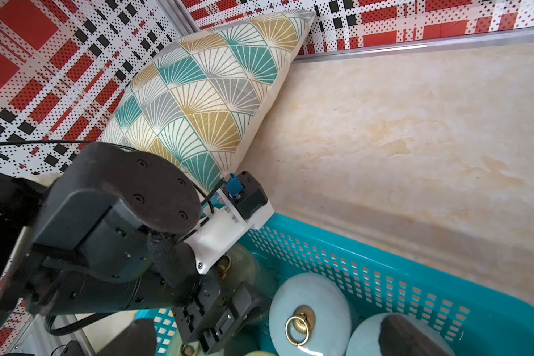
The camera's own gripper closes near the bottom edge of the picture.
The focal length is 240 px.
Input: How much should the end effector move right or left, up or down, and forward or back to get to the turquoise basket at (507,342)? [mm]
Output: right by 169 / down by 72 / forward by 48
